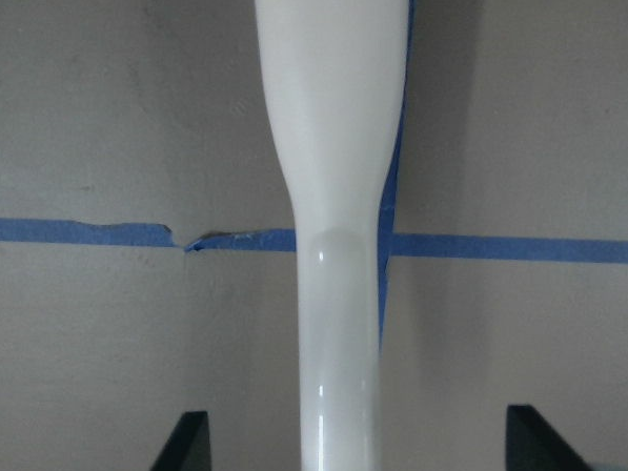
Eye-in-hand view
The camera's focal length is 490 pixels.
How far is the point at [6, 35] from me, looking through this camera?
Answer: Roughly 7 in from the viewpoint.
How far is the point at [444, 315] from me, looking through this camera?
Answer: Roughly 8 in from the viewpoint.
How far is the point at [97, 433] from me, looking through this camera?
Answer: Roughly 9 in from the viewpoint.
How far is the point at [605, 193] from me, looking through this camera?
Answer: Roughly 7 in from the viewpoint.
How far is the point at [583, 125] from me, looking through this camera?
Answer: Roughly 7 in from the viewpoint.
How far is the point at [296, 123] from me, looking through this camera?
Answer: Roughly 5 in from the viewpoint.
